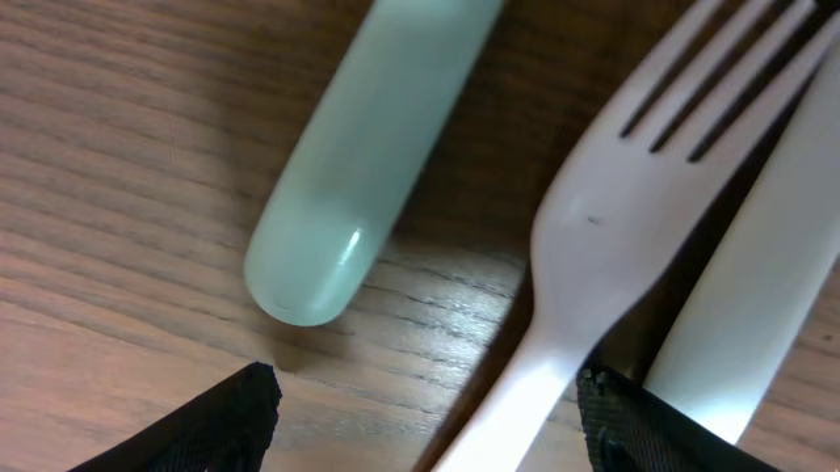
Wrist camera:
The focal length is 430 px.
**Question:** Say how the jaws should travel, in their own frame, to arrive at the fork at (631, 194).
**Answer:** 1.5 inches to the right, 1.8 inches up and 0.0 inches forward in the gripper frame.

